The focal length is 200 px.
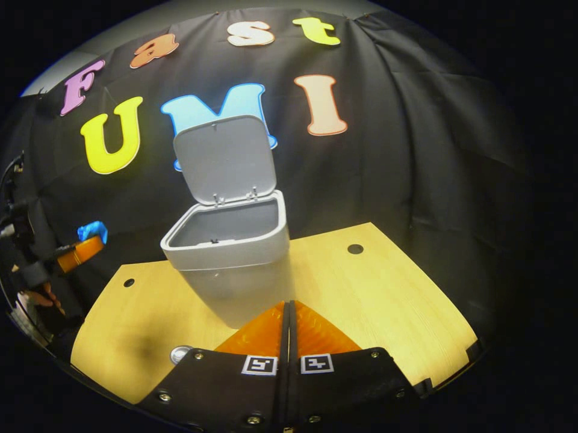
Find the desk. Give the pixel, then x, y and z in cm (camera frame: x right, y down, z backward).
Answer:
[390, 300], at (23.9, 22.4, -36.7)

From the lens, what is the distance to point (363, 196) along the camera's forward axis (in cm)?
73.9

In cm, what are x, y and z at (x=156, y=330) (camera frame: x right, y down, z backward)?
(-33.5, 32.0, -31.0)

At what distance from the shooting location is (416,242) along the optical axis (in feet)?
2.44

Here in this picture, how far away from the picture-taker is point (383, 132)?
63.5cm

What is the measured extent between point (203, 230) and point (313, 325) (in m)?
0.36

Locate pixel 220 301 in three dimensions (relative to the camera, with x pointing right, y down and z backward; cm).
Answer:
(-12.4, 17.4, -30.1)

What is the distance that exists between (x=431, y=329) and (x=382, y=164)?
67.2cm

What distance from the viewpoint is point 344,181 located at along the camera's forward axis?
0.70 meters

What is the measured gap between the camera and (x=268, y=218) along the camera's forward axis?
16.33 inches

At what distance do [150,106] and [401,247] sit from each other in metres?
1.28

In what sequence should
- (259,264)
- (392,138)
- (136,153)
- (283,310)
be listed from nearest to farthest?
(283,310) → (259,264) → (136,153) → (392,138)

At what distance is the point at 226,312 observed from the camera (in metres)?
0.32

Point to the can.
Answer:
(179, 353)

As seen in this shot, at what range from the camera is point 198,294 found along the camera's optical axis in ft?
0.96

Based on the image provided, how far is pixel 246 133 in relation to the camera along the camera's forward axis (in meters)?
0.31

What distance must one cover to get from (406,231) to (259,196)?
2.551 feet

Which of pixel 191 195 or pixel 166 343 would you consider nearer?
pixel 166 343

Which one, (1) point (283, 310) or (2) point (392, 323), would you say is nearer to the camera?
(1) point (283, 310)
